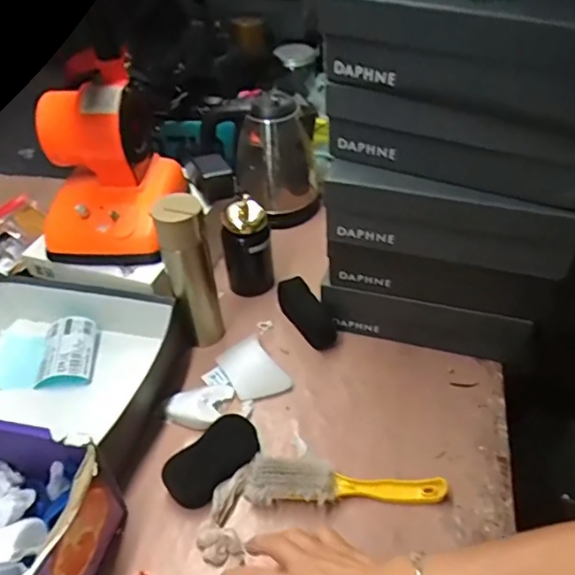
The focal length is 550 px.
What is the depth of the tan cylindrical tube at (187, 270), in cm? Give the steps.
Endpoints: (173, 192), (208, 346)
Actual span ~ 22.0 cm
Apparent span = sqrt((208 - 173)**2 + (346 - 192)**2) = 158 px
Depth = focal length * actual span / apparent span = 550 * 22.0 / 158 = 76.6 cm
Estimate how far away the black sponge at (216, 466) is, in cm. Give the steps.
Endpoints: (171, 497), (249, 420)
Actual span ~ 13.6 cm
Apparent span = sqrt((249 - 171)**2 + (497 - 420)**2) = 110 px
Depth = focal length * actual span / apparent span = 550 * 13.6 / 110 = 68.0 cm
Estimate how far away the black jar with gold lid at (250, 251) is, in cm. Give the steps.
Endpoints: (242, 194), (251, 297)
Actual span ~ 16.1 cm
Apparent span = sqrt((251 - 242)**2 + (297 - 194)**2) = 103 px
Depth = focal length * actual span / apparent span = 550 * 16.1 / 103 = 86.0 cm
